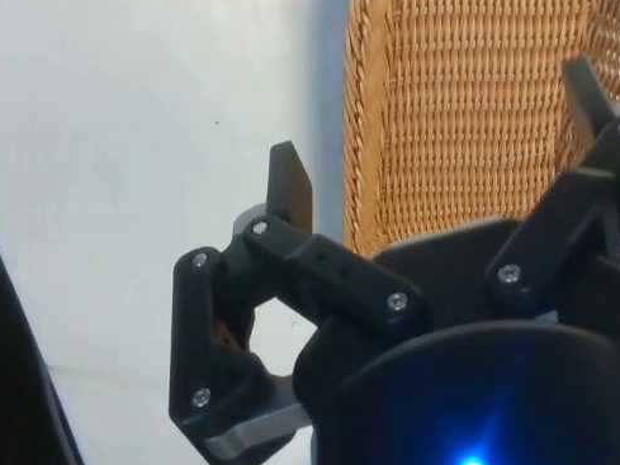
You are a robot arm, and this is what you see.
### How far does point column 315, row 194 sit from the wicker basket at column 496, row 74? Tell me briefly.
Around 0.16 m.

### How far does point column 109, row 365 sit from point column 171, row 150? Tell me briefly.
Around 0.26 m.

### How far does point column 88, row 423 sit from point column 160, row 265? Tell me briefly.
Around 0.24 m.

### How far does point column 123, row 292 sit from point column 38, row 55? Tell me briefly.
Around 0.22 m.

### Could you figure out which of point column 123, row 292 and point column 88, row 423 is farther away? Tell me briefly.
Probably point column 88, row 423.

### Does point column 109, row 365 lie beyond 0.5 m of the camera?
yes

### Give the range difference of point column 315, row 194 relative to point column 38, row 55. Tell me briefly.
0.09 m, approximately.

### Find out if the wicker basket at column 496, row 74 is farther than 0.7 m from the camera
no

